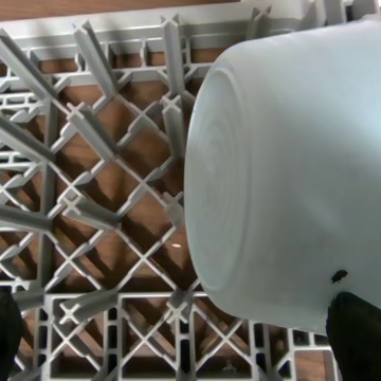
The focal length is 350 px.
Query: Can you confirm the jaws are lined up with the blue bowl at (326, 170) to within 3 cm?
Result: no
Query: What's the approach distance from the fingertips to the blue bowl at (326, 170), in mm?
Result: Close to 9 mm.
